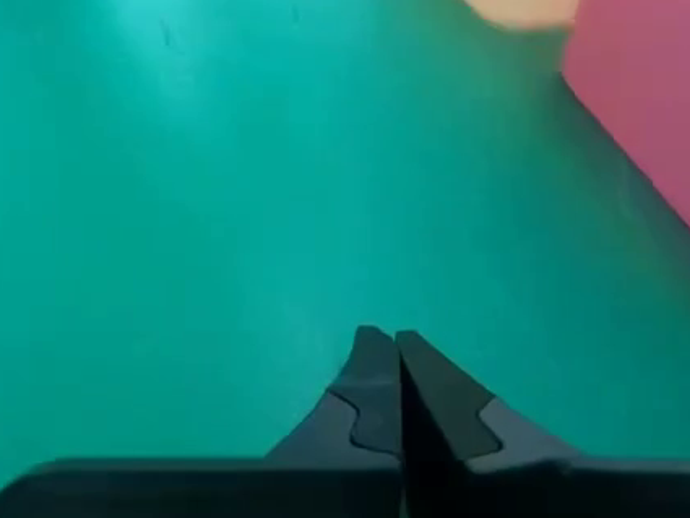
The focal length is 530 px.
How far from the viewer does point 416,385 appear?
0.082 m

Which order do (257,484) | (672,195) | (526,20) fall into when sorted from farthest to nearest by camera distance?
(526,20) > (672,195) > (257,484)

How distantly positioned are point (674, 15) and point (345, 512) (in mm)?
151

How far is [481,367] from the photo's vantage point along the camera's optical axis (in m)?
0.119

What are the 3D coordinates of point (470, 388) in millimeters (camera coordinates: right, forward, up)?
(18, 76, -19)

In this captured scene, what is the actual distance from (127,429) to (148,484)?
0.077 meters

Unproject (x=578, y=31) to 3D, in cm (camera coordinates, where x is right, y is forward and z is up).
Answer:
(7.4, 16.5, 7.2)

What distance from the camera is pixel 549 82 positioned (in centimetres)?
17.8

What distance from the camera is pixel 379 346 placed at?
0.094 m

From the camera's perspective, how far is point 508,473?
0.054 m

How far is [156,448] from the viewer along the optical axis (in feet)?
0.331

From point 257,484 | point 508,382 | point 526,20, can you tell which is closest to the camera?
point 257,484

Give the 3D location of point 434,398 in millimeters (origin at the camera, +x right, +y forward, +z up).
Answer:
(13, 75, -20)

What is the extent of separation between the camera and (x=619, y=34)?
0.150 meters

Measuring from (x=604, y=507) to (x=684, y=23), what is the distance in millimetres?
139

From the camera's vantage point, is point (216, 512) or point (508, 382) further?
point (508, 382)

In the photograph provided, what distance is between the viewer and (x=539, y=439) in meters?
0.062

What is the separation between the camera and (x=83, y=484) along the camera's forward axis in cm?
3.4

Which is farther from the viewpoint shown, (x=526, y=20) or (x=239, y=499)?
(x=526, y=20)

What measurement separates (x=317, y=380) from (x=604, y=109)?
126 mm

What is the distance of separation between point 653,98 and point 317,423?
0.138 metres

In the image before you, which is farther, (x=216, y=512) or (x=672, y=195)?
(x=672, y=195)

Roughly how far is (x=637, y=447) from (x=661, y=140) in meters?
0.088
